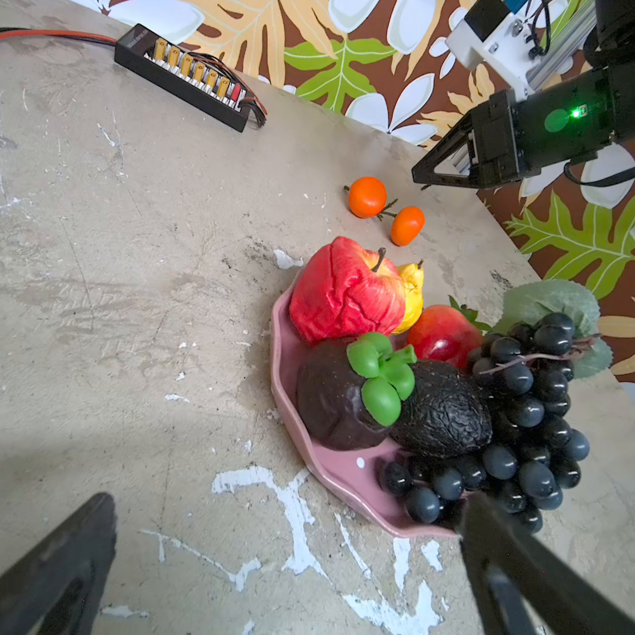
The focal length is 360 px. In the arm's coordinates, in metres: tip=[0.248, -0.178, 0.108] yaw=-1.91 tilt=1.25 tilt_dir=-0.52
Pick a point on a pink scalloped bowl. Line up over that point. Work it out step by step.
Pink scalloped bowl: pixel (333, 467)
Going straight down, the gripper lands at: (186, 572)
Offset right in the image: about 0.074 m
Offset up in the image: about 0.051 m
Image right, in the arm's axes = (cos(yaw), sin(yaw)) = (cos(-1.91), sin(-1.91)) = (-0.333, -0.943)
Image up, in the arm's axes = (-sin(yaw), cos(yaw)) = (0.943, -0.333)
Move = offset right * image right + offset up * image up = 0.074 * (-0.333, -0.943) + 0.051 * (0.943, -0.333) = (0.023, -0.087) m
Goal = tip + move = (0.248, -0.178) + (0.023, -0.087) = (0.271, -0.265) m
Length of the move = sqrt(0.023^2 + (-0.087)^2) = 0.090 m
Lined up before the move (within 0.02 m)? 0.090 >= 0.02, so no
